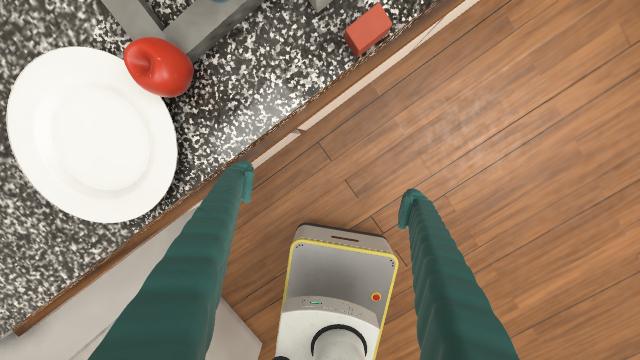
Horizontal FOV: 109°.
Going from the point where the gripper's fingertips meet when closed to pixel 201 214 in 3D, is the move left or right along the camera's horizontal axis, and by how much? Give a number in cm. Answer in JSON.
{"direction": "left", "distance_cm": 7.6}

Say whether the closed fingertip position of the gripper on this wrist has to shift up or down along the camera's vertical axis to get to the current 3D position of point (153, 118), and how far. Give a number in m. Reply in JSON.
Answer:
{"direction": "up", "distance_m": 0.106}

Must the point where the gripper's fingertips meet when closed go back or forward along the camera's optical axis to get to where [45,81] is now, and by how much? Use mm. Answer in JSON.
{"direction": "forward", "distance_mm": 29}

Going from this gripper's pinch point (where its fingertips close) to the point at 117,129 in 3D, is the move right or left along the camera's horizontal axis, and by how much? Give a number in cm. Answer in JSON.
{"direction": "left", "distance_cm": 32.0}

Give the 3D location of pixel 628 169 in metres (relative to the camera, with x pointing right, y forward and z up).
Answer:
(1.644, 1.219, 0.056)

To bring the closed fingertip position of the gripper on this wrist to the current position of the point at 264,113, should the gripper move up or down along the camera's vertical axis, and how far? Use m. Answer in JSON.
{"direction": "up", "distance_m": 0.116}

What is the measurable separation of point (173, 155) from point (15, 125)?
0.796 ft

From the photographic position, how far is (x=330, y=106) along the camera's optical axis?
3.110 ft

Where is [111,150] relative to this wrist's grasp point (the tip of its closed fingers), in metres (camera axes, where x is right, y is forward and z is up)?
(-0.335, 0.055, 0.062)

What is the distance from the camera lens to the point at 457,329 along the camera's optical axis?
7.5 cm

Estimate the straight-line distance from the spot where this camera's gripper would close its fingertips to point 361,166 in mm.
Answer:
999

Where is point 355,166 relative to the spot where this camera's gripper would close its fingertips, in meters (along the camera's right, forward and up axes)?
(0.189, 0.971, 0.091)

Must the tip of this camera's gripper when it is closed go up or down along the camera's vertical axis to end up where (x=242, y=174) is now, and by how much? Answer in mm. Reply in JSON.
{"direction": "up", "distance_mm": 22}

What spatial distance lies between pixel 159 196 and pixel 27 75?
24.7 centimetres

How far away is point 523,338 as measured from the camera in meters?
1.432

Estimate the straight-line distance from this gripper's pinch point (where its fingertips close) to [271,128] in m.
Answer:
0.135

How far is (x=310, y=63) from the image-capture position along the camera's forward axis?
0.327 m

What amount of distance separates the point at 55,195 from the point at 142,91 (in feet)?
0.743

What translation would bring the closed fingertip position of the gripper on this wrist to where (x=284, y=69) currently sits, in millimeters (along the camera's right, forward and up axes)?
(-60, 28, 175)

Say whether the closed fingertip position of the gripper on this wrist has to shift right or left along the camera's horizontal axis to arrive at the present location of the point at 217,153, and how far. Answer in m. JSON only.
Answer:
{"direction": "left", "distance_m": 0.169}
